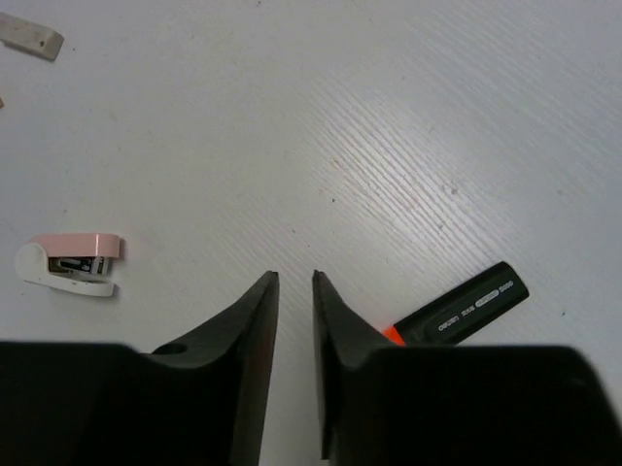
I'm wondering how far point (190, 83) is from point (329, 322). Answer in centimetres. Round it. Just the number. 24
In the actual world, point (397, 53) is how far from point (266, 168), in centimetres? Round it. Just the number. 11
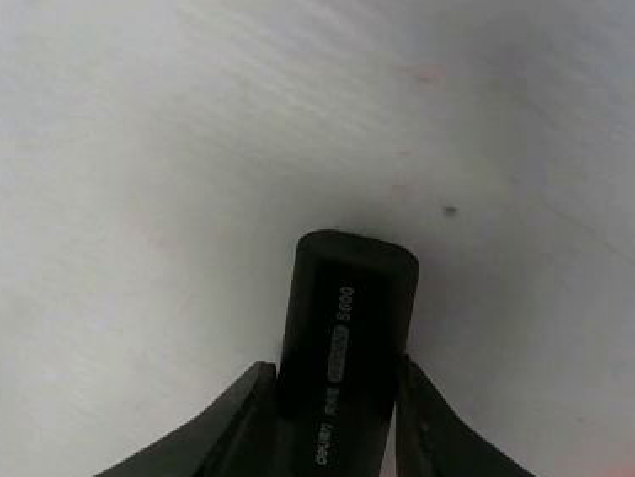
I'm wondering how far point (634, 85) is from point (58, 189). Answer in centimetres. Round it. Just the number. 12
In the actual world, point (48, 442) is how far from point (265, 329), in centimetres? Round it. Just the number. 9
